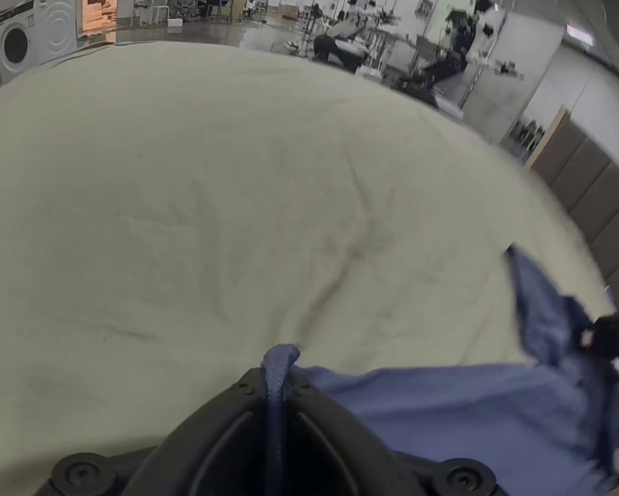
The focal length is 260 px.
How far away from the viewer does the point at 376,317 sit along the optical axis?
17.3 cm

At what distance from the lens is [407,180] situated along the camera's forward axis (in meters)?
0.319

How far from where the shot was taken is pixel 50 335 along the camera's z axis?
9.1cm

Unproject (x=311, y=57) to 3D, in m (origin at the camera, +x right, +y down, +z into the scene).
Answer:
(0.103, -2.710, 3.163)

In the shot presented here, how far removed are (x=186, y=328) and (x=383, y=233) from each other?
177 millimetres

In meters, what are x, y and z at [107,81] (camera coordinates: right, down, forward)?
(-0.340, -0.300, 0.309)

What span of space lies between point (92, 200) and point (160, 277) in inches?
3.78

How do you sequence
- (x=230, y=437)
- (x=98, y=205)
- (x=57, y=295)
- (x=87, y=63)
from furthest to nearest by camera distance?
(x=87, y=63) > (x=98, y=205) > (x=57, y=295) > (x=230, y=437)

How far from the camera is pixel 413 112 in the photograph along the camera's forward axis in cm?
62.9

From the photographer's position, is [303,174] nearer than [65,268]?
No

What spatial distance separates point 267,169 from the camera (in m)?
0.237

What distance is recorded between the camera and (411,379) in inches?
5.64

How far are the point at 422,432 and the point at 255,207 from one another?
196 mm

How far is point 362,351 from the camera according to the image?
0.154m

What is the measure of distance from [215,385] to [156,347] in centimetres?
3.7

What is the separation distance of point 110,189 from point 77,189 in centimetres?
3.3

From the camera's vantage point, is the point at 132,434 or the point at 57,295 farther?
the point at 57,295

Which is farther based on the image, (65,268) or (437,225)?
(437,225)

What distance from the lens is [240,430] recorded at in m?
0.069

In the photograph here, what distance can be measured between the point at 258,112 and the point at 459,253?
29.9 cm

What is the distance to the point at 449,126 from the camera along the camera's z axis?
707 millimetres

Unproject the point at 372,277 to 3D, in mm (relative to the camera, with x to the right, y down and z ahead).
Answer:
(48, 21, 195)

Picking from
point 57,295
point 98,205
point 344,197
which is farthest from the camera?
point 344,197
